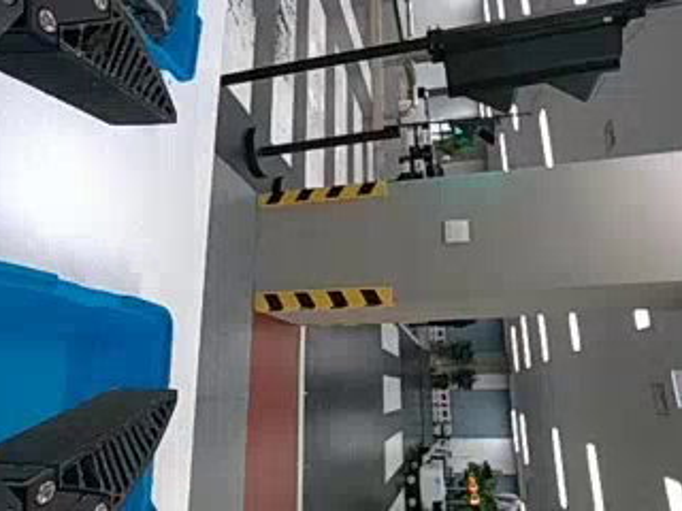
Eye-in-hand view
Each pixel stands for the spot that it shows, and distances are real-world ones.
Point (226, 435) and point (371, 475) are 3.83 m apart.
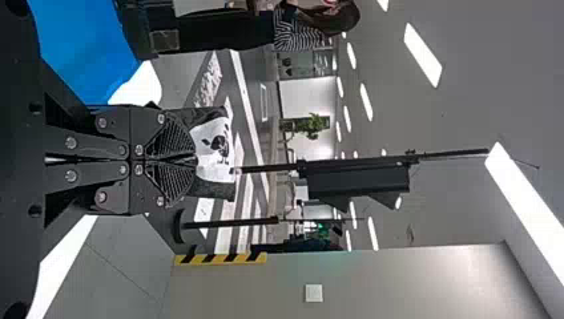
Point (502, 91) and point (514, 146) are 0.46 m apart.
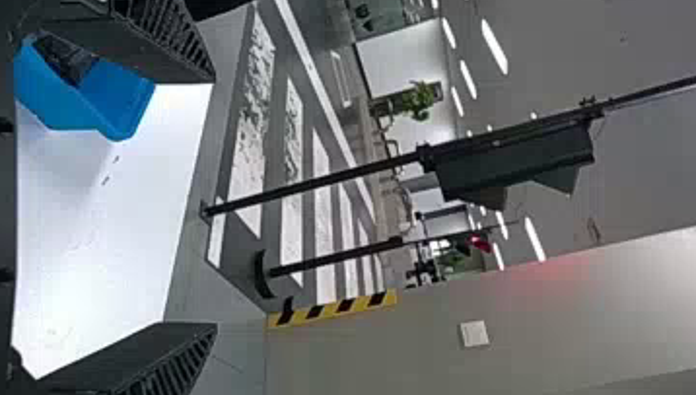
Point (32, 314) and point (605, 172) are 4.25 m apart.
